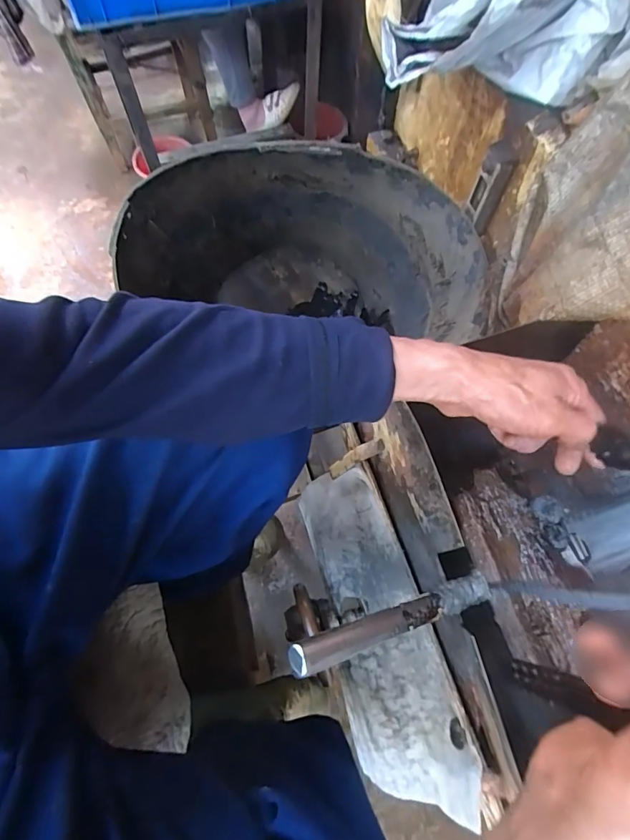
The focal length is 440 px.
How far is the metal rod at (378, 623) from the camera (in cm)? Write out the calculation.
Edge pixels: (289, 664), (488, 582)
Actual size ≈ 14.9 cm
Size in the image = √((488 − 289)² + (664 − 582)²) = 215 px
Distance = focal length × actual size / size in the image = 440 × 14.9 / 215 = 30.5 cm
